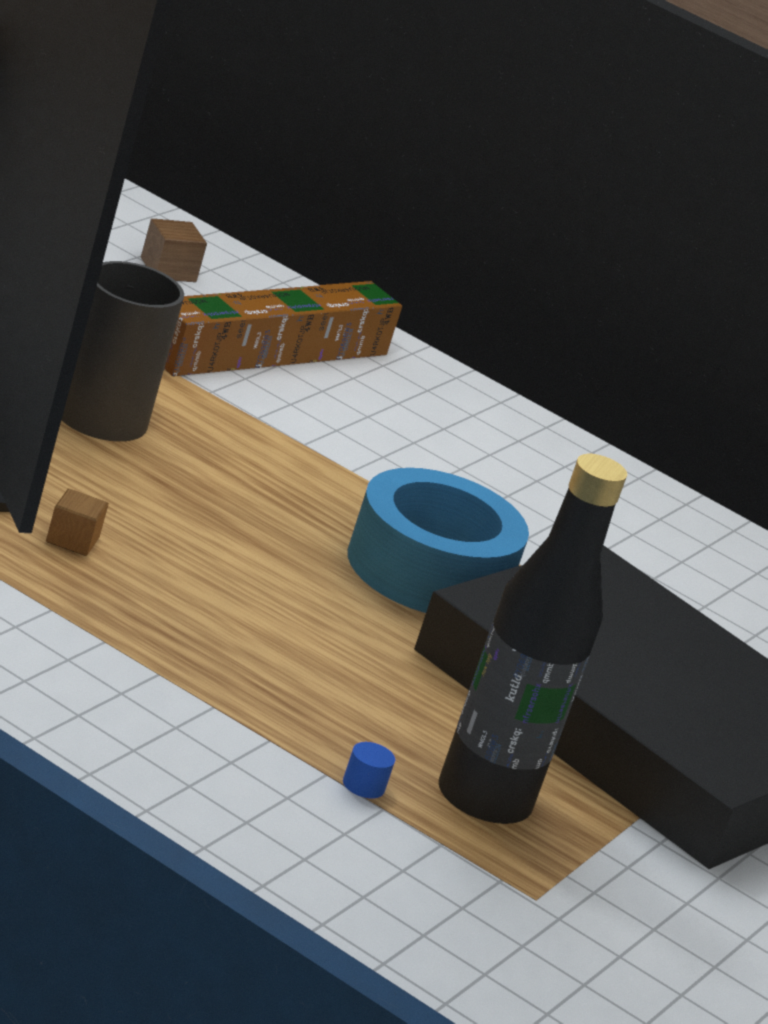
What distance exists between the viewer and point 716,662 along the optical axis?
202.2 centimetres

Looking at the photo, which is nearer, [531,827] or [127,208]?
[531,827]

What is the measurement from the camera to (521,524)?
6.921 ft

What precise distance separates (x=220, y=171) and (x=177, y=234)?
302mm

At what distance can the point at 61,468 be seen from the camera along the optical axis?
2.100 metres

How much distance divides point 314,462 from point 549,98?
44.9 centimetres

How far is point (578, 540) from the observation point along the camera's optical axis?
179.5 centimetres

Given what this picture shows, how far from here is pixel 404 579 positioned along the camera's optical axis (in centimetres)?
206.1

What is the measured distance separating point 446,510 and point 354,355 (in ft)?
0.897

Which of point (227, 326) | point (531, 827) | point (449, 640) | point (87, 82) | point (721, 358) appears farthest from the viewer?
point (721, 358)

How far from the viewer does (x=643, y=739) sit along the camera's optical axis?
1911 millimetres

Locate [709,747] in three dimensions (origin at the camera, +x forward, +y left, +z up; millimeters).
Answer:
(1925, -200, -144)

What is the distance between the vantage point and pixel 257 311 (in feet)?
7.535

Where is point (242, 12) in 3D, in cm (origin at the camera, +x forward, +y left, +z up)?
(263.5, 11.9, 42.0)

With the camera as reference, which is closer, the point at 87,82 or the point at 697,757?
the point at 87,82

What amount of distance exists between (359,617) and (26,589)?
0.225 meters

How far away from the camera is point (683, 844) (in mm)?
1900
